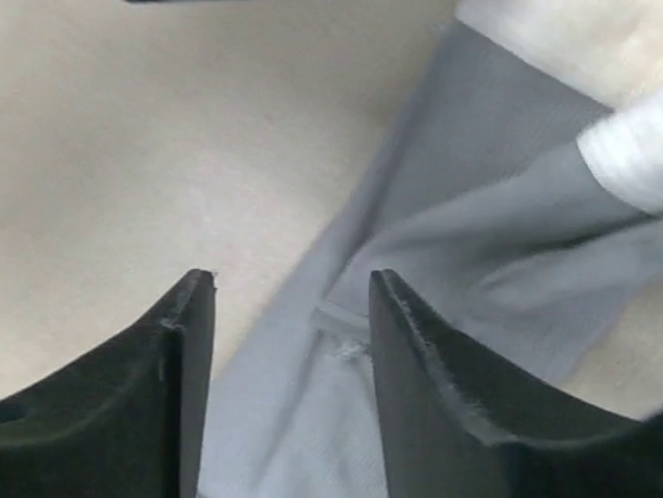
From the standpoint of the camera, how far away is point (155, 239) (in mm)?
249

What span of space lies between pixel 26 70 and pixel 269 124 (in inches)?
3.87

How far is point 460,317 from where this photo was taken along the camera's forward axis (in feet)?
0.726

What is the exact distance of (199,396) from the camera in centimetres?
11.8

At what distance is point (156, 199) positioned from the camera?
24.6cm

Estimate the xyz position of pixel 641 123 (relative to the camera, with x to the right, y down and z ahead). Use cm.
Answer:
(7.0, -2.9, 15.8)

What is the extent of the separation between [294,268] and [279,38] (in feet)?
0.253

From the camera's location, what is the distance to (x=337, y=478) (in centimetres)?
24.8

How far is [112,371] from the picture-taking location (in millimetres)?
89

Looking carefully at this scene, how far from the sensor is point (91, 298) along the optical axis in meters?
0.260

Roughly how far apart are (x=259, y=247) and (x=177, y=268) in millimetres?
33

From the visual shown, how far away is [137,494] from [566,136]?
17.4 centimetres

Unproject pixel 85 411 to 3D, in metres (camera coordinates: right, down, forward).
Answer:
(-0.027, 0.018, 0.074)

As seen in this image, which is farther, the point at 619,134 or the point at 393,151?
the point at 393,151

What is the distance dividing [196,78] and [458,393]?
0.180 m

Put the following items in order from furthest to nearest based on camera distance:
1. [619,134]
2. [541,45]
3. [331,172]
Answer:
[331,172], [541,45], [619,134]

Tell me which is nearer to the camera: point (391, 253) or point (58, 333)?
point (391, 253)

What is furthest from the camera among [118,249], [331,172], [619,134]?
[118,249]

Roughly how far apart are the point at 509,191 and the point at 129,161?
13.5cm

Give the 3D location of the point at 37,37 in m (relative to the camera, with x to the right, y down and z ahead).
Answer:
(-0.109, -0.078, 0.246)

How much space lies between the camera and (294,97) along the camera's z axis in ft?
0.745

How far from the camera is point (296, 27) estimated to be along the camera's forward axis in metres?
0.223

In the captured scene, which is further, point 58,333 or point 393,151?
point 58,333
